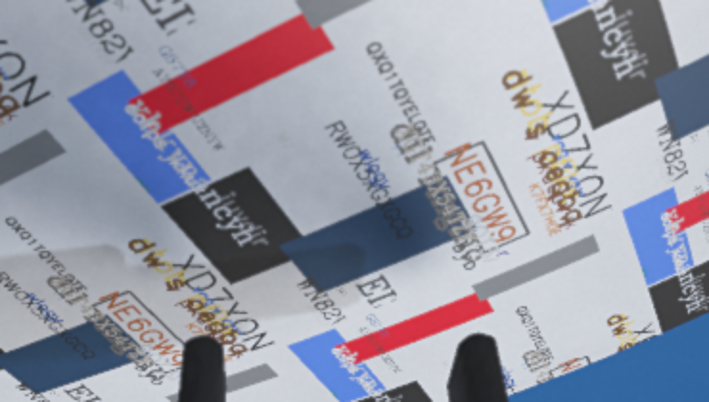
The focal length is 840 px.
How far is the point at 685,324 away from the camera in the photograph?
173 millimetres

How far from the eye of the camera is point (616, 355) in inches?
6.96

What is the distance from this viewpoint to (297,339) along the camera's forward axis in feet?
0.528

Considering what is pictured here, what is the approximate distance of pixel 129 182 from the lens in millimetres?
131

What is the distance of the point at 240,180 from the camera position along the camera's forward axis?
13.2 cm
